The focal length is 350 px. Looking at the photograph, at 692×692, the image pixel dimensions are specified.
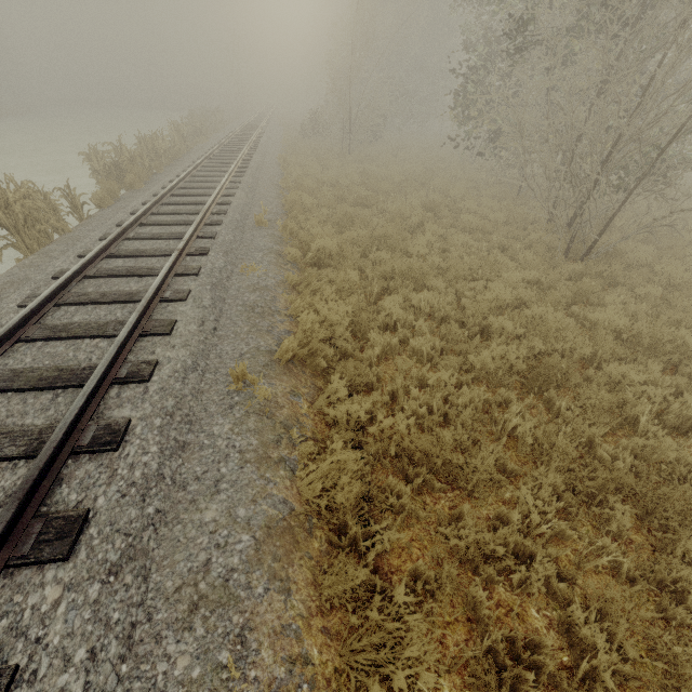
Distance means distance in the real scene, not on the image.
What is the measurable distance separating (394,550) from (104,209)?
12.5 metres

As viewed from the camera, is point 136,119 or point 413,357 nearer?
point 413,357

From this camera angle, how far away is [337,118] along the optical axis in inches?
870

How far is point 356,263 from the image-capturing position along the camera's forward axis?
8.41 meters

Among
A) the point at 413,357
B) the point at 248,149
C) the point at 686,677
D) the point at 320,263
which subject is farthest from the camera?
the point at 248,149

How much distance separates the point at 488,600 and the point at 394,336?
3752 mm

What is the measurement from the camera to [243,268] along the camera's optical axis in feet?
23.8

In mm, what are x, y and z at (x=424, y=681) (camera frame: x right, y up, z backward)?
(544, -2329, -2400)

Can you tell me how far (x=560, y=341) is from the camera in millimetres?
5809

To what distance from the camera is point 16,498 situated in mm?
2742

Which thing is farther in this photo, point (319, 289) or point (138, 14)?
point (138, 14)

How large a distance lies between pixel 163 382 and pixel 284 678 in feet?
10.4

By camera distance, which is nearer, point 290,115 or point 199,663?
point 199,663

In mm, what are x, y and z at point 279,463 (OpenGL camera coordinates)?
(-698, -1232, -3633)

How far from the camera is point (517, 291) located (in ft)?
23.8

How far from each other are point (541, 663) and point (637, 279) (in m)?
8.39

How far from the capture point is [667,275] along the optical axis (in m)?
7.82

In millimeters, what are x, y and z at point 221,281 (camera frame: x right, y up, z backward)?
(-2370, 1221, -6566)

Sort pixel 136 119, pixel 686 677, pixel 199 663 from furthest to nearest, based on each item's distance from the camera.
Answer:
pixel 136 119
pixel 686 677
pixel 199 663

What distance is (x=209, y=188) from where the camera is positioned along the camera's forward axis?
39.1ft

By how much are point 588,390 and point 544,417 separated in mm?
678
